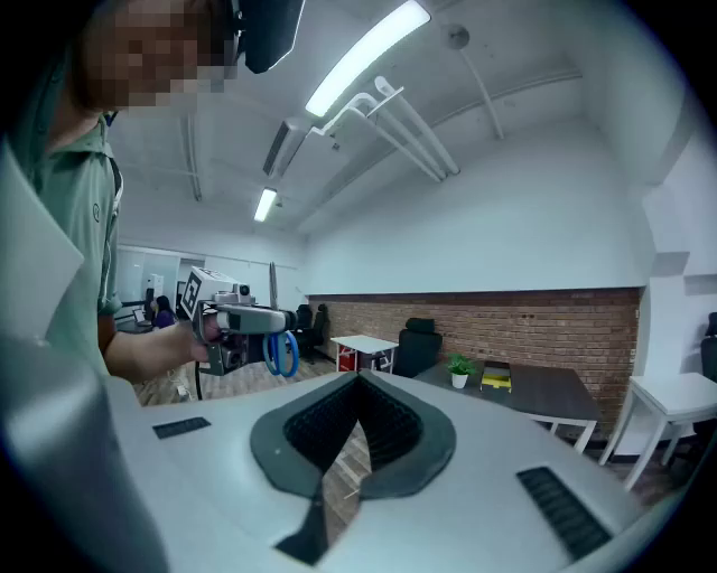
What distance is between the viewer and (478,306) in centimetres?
139.2

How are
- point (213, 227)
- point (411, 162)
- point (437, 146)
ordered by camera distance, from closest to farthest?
point (437, 146), point (411, 162), point (213, 227)

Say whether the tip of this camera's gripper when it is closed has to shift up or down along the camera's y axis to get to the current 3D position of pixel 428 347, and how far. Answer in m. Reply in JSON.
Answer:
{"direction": "down", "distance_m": 0.599}

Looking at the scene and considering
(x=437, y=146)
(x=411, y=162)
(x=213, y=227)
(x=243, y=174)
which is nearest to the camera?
(x=437, y=146)

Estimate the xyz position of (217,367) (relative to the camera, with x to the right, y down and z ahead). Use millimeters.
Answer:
(-195, 116, 178)

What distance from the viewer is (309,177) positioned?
201.5cm

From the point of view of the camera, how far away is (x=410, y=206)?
194.2cm

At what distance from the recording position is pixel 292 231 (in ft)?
12.976

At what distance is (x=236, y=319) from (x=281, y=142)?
1825mm

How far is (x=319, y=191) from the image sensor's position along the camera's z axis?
103.58 inches

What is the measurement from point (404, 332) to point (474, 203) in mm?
1538

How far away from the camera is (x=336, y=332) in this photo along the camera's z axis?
308.4cm

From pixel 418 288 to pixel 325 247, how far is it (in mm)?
2331

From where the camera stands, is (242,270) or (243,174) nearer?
(243,174)

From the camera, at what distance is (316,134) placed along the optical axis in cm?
124.2

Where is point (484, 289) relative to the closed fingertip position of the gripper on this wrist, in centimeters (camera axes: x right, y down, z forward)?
(108.0, -0.1, 115.9)

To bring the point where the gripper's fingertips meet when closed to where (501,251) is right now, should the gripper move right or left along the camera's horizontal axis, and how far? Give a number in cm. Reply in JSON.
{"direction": "right", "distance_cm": 120.3}

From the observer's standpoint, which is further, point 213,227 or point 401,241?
point 213,227

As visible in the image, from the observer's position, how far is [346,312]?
2.923 meters

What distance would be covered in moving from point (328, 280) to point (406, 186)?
6.943ft

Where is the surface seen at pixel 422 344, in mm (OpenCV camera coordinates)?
(652, 632, 1638)

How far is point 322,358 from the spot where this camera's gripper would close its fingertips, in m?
3.473

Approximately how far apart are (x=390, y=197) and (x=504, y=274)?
5.677 feet

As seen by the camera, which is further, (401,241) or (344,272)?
(344,272)

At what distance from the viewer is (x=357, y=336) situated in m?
2.457

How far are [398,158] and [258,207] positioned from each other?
2.265 m

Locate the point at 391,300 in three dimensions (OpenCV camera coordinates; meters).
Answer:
(0.420, 0.229, 2.214)
